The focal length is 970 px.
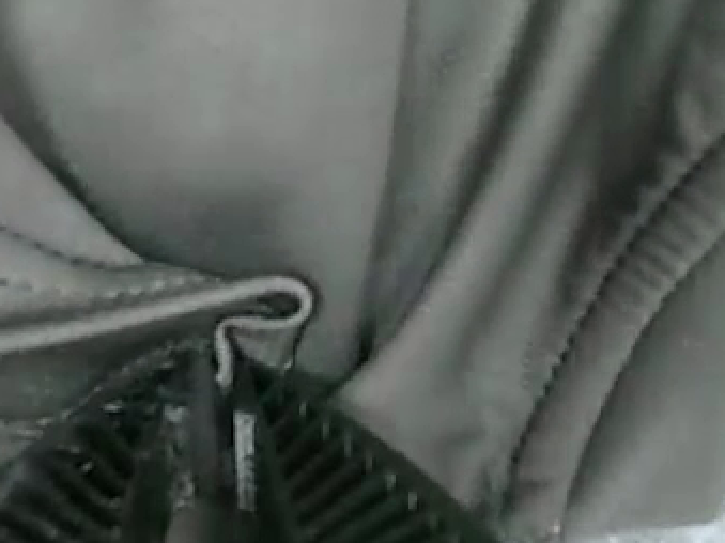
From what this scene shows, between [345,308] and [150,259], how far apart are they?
0.026 meters

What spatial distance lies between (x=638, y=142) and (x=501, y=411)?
4.0cm

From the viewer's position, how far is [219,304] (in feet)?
0.376

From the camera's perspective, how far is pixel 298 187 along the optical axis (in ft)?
0.376

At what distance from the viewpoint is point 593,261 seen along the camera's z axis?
0.132 metres

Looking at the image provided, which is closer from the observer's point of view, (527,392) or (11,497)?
(11,497)

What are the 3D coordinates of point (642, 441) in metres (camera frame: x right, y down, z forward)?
(0.037, 0.023, 0.135)

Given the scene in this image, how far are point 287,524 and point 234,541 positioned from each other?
0.027m

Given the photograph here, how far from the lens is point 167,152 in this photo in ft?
0.356

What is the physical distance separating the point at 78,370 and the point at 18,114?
3.1cm

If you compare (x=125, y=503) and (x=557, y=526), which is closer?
(x=125, y=503)

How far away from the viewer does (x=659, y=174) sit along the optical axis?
0.131 metres

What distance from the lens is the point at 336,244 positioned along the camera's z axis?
120 millimetres

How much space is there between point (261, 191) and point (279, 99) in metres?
0.011

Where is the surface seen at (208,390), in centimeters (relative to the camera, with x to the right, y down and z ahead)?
(-1.9, 1.5, 11.9)

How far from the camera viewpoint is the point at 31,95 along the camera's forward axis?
0.103m

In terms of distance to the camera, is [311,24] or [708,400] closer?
[311,24]

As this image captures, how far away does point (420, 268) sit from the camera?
0.126 metres

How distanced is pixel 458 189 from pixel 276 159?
25 millimetres

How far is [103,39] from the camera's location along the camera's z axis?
0.337ft

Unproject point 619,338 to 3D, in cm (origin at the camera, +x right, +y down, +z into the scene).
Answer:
(3.4, 0.9, 13.2)
